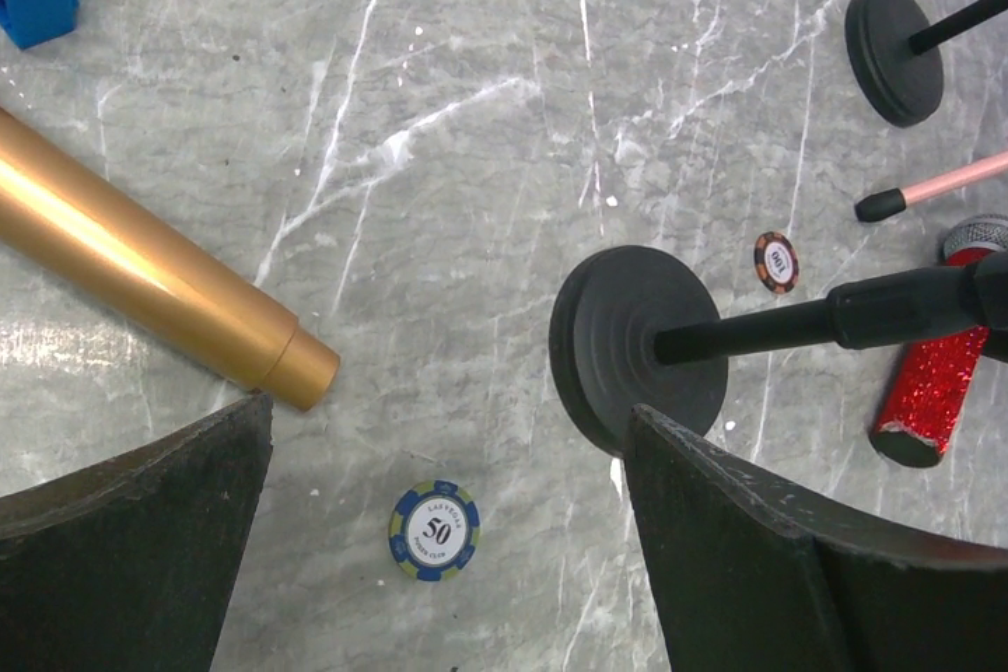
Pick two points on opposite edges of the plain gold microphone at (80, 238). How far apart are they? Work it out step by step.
True size ~ 3.0 cm
Opposite edges: (57, 272), (116, 189)
Apparent size = sqrt((116 - 57)**2 + (272 - 189)**2) = 102 px
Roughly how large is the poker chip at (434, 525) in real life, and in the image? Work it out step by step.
True size ~ 3.9 cm
Opposite edges: (434, 480), (434, 580)
Apparent size = 580 - 480 = 100 px
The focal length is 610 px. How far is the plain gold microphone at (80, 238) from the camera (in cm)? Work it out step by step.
Distance = focal length * true size / apparent size = 610 * 3.0 / 102 = 17.9 cm
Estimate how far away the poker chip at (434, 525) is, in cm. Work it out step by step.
Distance = focal length * true size / apparent size = 610 * 3.9 / 100 = 23.8 cm
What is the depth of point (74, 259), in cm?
17.8
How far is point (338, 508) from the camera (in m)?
0.231
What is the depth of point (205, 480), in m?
0.112
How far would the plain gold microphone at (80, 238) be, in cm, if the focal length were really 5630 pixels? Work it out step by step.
Distance = focal length * true size / apparent size = 5630 * 3.0 / 102 = 165.6 cm
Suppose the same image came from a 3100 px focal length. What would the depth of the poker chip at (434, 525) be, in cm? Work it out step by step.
Distance = focal length * true size / apparent size = 3100 * 3.9 / 100 = 120.9 cm
